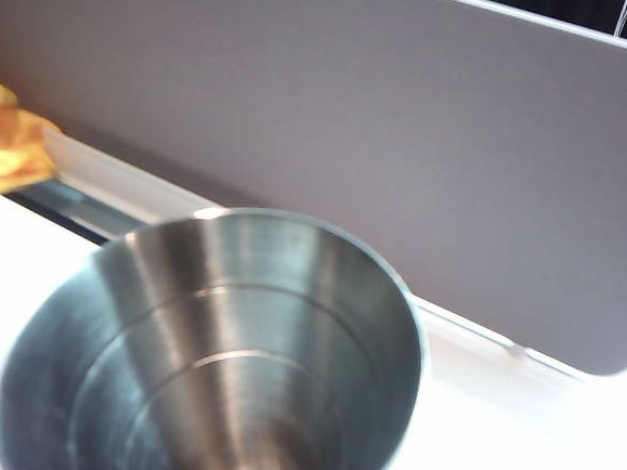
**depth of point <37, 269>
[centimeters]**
Around 55.4 centimeters.

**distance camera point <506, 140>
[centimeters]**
Around 43.8 centimeters.

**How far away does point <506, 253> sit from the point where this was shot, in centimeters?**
Around 49.7 centimeters.

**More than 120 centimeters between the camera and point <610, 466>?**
No.

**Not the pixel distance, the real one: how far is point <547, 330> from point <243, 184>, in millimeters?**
Around 381 millimeters.

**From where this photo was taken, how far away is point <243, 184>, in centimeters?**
Around 60.6 centimeters.

